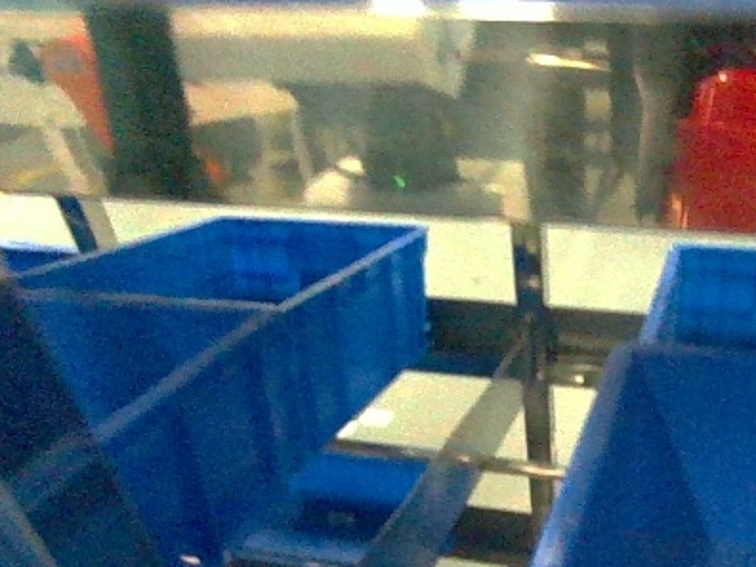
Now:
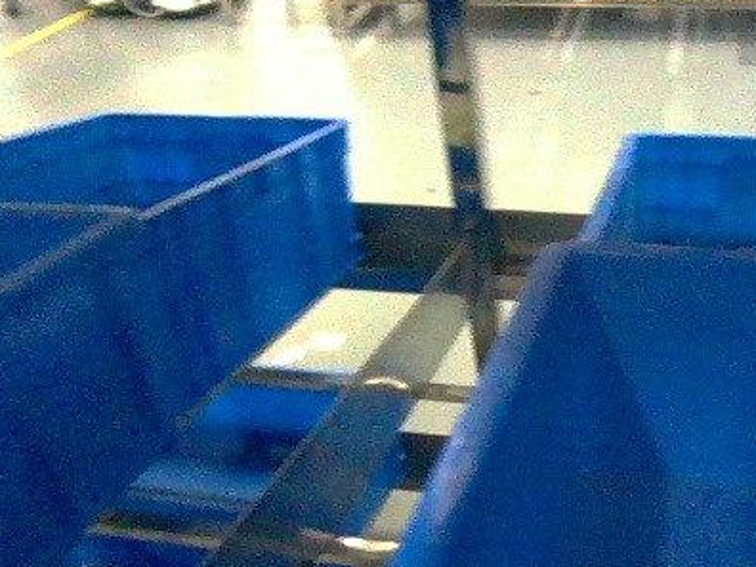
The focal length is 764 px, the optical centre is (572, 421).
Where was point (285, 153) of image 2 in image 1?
[382, 255]
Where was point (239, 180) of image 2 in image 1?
[347, 278]
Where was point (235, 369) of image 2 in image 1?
[329, 440]
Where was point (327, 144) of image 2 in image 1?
[411, 247]
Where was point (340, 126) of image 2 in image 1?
[422, 233]
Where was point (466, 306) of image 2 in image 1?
[523, 390]
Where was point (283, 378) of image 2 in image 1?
[364, 449]
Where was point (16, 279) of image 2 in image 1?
[198, 362]
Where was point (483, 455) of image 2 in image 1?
[588, 506]
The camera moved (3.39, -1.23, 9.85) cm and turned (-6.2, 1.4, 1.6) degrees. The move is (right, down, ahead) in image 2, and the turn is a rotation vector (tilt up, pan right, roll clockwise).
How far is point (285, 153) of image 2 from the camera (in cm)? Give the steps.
Match in image 1: (382, 255)
Lens distortion: small
Without the rotation = (382, 255) rotated by (6.2, -1.4, -1.6) degrees = (350, 170)
Disparity in x = 350 - 285 = 65 px
Pixels from centre = 350 - 572 = -222 px
Depth = (focal length × move right - pixels from centre × move ahead) / disparity = (764 × 3.39 - (-222) × 9.85) / 65 = (2589.96 - (-2186.7)) / 65 = 4776.66 / 65 = 73.5 cm
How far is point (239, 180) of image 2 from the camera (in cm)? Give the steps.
Match in image 1: (347, 278)
Lens distortion: small
Without the rotation = (347, 278) rotated by (6.2, -1.4, -1.6) degrees = (315, 196)
Disparity in x = 315 - 239 = 76 px
Pixels from centre = 315 - 572 = -257 px
Depth = (focal length × move right - pixels from centre × move ahead) / disparity = (764 × 3.39 - (-257) × 9.85) / 76 = (2589.96 - (-2531.45)) / 76 = 5121.41 / 76 = 67.4 cm
